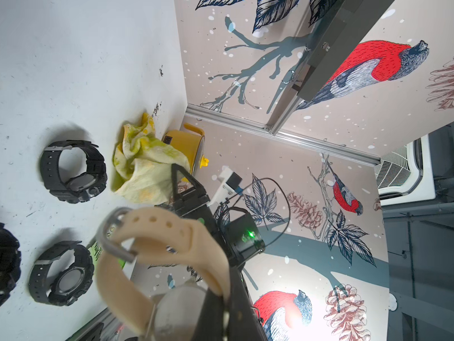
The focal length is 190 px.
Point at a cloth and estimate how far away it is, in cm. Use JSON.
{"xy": [144, 158], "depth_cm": 36.9}
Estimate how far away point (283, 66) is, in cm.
61.5
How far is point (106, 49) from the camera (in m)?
0.281
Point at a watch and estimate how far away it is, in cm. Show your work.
Location: (76, 191)
Opposite edges: (68, 140), (77, 202)
Span in pixels = sqrt((77 - 68)^2 + (202 - 140)^2) = 63 px
Real span: about 7.3 cm
Depth = focal length * real span / span in pixels = 190 * 7.3 / 63 = 22.0 cm
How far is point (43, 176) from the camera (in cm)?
21.9
